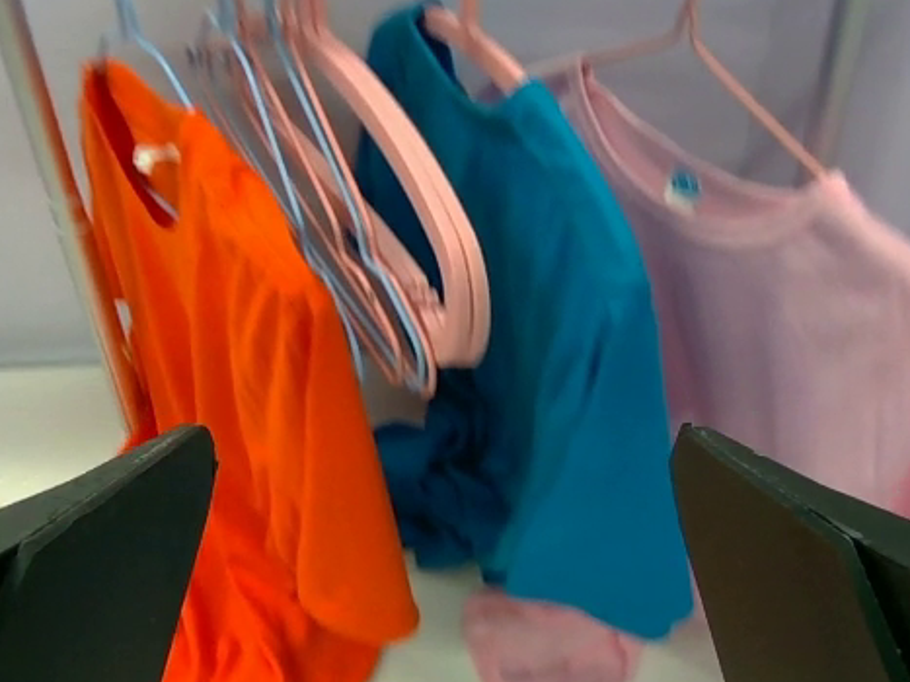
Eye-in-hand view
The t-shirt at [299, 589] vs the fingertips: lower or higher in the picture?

Lower

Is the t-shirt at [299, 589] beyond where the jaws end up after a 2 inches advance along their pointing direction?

Yep

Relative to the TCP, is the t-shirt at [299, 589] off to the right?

Nope

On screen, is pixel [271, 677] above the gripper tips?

Nope

